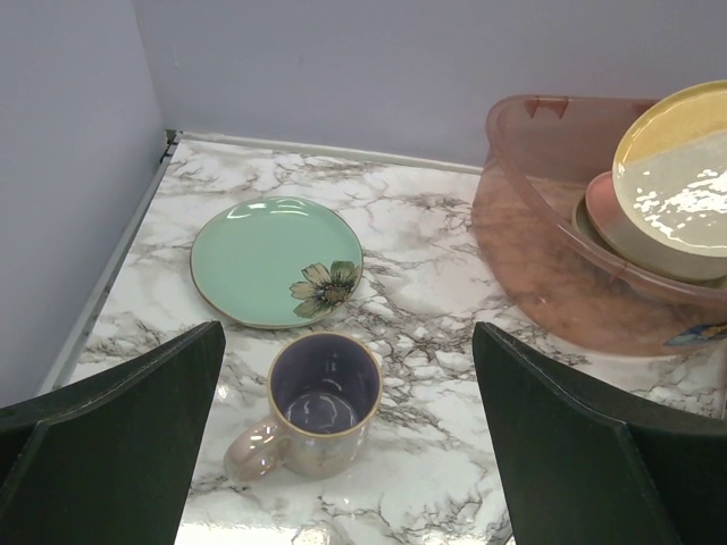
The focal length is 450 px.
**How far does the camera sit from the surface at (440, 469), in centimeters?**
~41.6 cm

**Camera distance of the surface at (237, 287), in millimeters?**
~500 mm

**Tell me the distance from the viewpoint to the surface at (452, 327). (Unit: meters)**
~0.519 m

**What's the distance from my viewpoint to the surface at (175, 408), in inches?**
~4.4 in

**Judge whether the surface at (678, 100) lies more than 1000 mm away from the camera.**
no

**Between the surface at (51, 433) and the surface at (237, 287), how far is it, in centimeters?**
~44.0 cm

